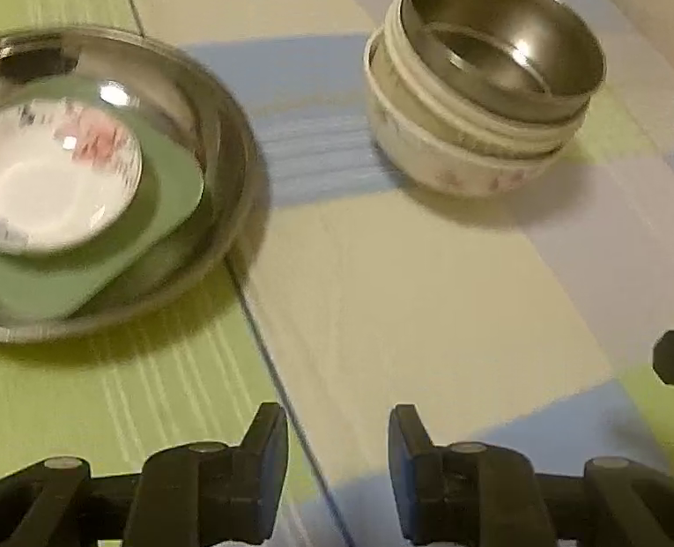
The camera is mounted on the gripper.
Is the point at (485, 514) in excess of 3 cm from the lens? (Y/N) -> Y
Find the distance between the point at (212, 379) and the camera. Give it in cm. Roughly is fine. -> Approximately 29 cm
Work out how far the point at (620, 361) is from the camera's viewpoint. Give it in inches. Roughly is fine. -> Approximately 14 in
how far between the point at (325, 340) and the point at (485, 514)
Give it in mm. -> Approximately 235 mm
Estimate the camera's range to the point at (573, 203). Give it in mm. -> Approximately 409 mm
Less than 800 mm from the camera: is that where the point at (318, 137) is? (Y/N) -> Y
